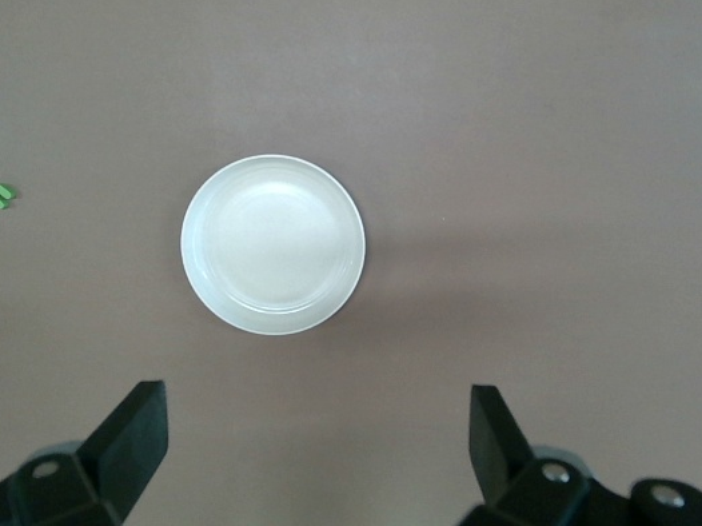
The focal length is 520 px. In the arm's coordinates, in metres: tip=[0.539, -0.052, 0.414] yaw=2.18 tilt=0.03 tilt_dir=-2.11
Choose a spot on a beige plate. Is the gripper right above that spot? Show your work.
Beige plate: pixel (274, 244)
Going straight down, the gripper lands at: (347, 227)
Error right in the picture ≈ -0.083 m
Error up in the picture ≈ -0.020 m
Picture right, in the arm's axes = (cos(yaw), sin(yaw)) = (cos(2.18), sin(2.18)) = (-0.572, 0.820)
Picture up, in the arm's axes = (-sin(yaw), cos(yaw)) = (-0.820, -0.572)
Move = error right × picture right + error up × picture up = -0.083 × (-0.572, 0.820) + (-0.020) × (-0.820, -0.572) = (0.064, -0.057) m
Goal = tip + move = (0.539, -0.052) + (0.064, -0.057) = (0.603, -0.109) m
Length of the move = √(0.064² + (-0.057)²) = 0.086 m
Lined up (within 0.02 m)? 0.086 ≥ 0.02, so no
